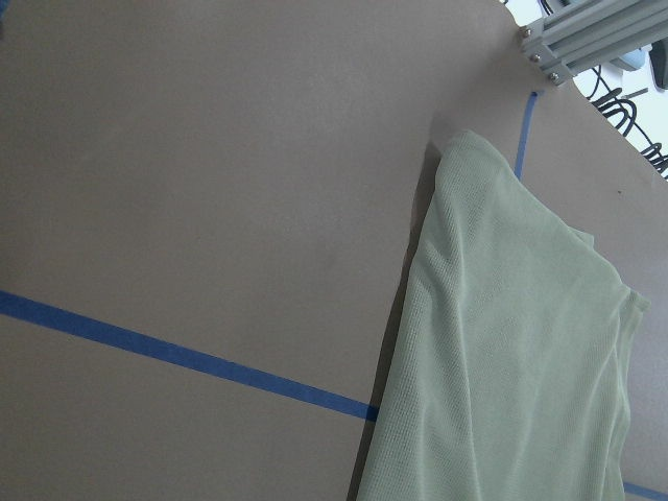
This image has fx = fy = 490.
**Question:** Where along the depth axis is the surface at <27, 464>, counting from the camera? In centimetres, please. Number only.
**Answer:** 21.9

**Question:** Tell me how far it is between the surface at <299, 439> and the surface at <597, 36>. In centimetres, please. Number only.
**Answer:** 43.4

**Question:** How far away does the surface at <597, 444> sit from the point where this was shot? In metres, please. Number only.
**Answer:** 0.474

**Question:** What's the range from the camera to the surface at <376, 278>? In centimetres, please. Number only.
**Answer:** 34.8

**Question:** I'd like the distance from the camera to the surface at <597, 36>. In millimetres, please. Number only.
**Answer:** 443

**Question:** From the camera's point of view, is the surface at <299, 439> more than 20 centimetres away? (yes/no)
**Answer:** yes

